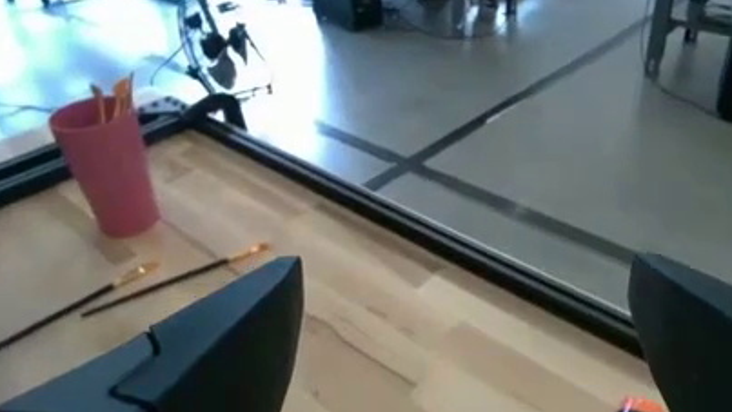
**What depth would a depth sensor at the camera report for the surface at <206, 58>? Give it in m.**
2.57 meters

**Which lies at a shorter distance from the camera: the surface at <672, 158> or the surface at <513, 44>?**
The surface at <672, 158>

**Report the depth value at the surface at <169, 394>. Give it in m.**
0.06 meters

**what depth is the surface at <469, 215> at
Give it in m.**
2.01 meters

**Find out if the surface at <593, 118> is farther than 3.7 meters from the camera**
No

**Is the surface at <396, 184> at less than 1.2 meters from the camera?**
No

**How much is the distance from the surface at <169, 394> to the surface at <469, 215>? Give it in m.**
1.98 meters

